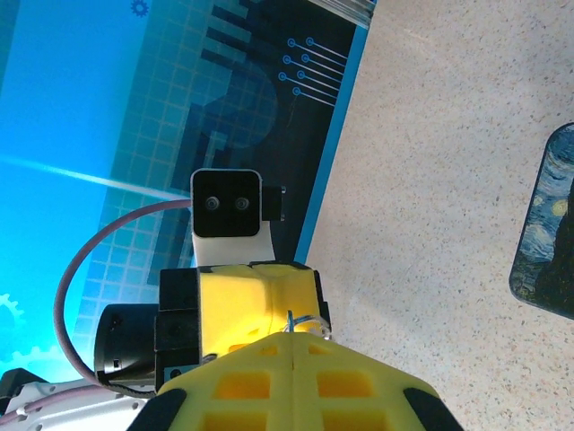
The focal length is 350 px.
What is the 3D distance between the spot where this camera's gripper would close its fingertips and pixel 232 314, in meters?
0.047

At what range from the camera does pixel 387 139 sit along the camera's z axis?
56.7cm

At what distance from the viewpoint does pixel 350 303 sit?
21.97 inches

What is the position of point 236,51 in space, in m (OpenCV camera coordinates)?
(-0.106, -0.341, 0.711)

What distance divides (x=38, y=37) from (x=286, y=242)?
1.969ft

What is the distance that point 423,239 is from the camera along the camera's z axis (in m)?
0.444

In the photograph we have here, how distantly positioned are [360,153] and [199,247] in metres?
0.485

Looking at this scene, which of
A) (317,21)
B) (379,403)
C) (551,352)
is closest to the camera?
(379,403)

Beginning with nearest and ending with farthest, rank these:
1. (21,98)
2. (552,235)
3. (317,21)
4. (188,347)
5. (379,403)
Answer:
1. (379,403)
2. (188,347)
3. (552,235)
4. (21,98)
5. (317,21)

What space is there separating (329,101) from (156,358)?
0.718m

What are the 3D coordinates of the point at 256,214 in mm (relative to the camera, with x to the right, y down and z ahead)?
(-19, -3, 217)

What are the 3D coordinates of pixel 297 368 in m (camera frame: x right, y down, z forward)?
(0.002, 0.030, 0.071)

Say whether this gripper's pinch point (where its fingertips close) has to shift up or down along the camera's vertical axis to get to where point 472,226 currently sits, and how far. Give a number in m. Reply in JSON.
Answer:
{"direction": "up", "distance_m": 0.026}

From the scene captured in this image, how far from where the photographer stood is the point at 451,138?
0.440 meters

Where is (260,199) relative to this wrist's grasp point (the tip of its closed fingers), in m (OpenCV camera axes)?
(-0.019, -0.047, 0.125)

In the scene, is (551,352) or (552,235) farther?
(551,352)

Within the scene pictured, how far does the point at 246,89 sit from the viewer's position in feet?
2.393

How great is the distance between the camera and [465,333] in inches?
14.18

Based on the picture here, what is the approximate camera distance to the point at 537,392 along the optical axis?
0.287m

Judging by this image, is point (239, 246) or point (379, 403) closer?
point (379, 403)

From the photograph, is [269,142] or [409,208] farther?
[269,142]

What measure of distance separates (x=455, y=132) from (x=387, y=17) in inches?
13.74

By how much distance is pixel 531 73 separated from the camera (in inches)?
14.11

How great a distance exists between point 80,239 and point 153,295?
178mm

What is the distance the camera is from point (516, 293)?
24.8 cm

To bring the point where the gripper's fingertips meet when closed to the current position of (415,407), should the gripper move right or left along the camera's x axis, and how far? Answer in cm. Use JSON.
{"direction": "right", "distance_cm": 2.0}

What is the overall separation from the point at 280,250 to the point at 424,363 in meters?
0.453
